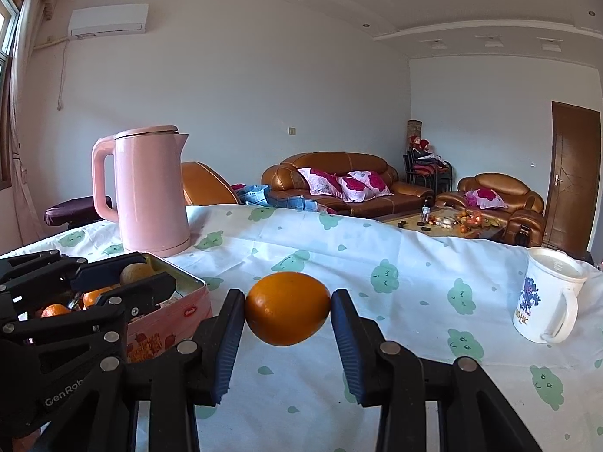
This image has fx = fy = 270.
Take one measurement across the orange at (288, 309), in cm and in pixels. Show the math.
Physical span ≈ 3.4 cm
Endpoints: (288, 271), (288, 346)
Apparent span = 346 − 271 = 75 px
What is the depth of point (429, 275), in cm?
34.6
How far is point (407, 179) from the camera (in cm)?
386.4
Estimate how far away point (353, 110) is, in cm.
336.3
